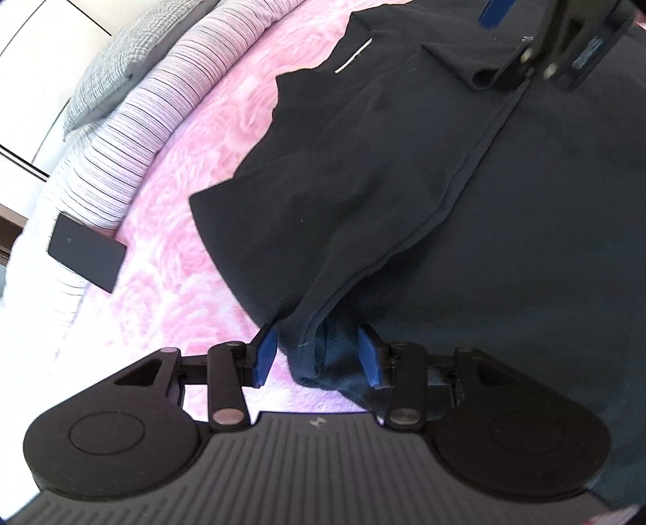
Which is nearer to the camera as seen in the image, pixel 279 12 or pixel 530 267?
pixel 530 267

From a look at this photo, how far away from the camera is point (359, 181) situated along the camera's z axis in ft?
0.591

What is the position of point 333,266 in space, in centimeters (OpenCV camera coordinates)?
(0.7, 0.1, 15.8)

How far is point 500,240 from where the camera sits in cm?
14.2

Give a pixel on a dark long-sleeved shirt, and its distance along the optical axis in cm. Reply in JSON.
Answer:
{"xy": [404, 181], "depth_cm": 17.0}

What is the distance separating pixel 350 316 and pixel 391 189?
77mm

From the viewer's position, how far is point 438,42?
211 millimetres

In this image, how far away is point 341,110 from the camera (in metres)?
0.221

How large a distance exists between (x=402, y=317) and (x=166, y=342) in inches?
9.01

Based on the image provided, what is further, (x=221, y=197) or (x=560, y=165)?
(x=221, y=197)

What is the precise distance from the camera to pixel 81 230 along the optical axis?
347 mm

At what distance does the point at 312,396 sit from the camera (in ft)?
0.569

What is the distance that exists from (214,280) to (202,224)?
0.075 metres

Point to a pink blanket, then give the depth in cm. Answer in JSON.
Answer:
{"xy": [181, 282], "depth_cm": 28.0}

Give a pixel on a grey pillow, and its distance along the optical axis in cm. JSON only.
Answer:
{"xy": [116, 72], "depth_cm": 35.0}

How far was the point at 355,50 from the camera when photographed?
0.266 metres

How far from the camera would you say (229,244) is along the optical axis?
0.187 meters

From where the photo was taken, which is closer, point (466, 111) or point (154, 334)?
point (466, 111)

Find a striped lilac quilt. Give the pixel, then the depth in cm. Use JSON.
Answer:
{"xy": [141, 120], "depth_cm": 35.5}

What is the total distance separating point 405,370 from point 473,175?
0.135m

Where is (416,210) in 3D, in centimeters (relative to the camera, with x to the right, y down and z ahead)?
(5.5, -3.0, 16.4)
